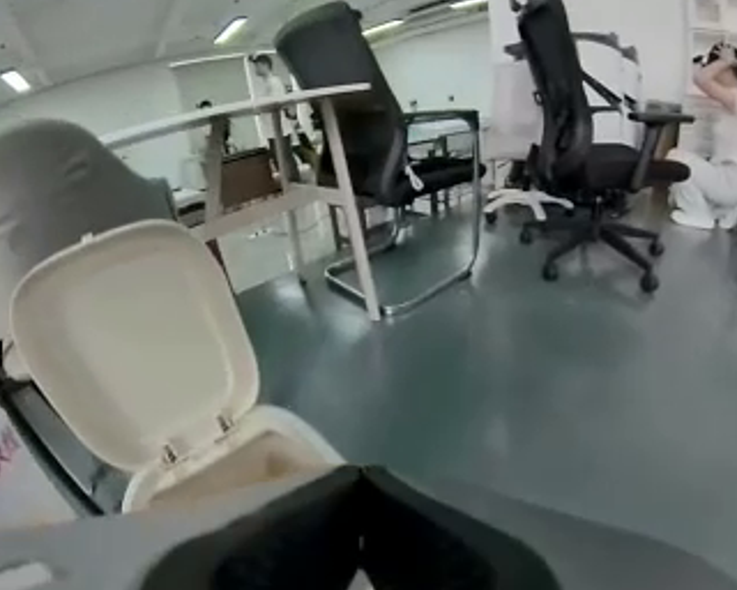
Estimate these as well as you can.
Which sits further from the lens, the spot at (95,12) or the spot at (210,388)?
the spot at (95,12)

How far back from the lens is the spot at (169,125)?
roughly 0.571 m

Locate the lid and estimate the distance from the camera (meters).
(137,342), 0.286 m

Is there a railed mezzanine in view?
no

